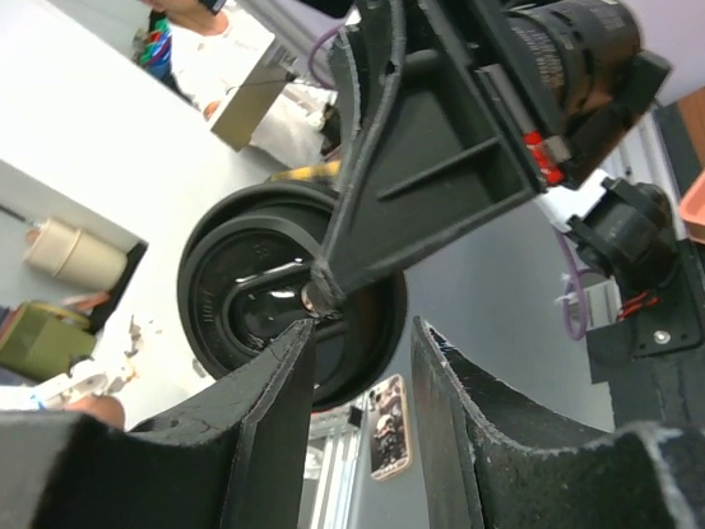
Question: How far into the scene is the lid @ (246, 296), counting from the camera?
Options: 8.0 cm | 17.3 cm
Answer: 17.3 cm

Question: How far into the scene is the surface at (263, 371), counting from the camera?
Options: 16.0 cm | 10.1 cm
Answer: 10.1 cm

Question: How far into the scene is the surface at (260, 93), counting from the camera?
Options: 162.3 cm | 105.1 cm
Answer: 105.1 cm

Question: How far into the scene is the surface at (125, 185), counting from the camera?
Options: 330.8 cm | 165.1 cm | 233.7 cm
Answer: 233.7 cm

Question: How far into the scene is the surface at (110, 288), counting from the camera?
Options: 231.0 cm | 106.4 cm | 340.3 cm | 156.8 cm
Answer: 231.0 cm

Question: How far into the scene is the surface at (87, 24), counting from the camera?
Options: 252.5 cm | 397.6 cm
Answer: 252.5 cm

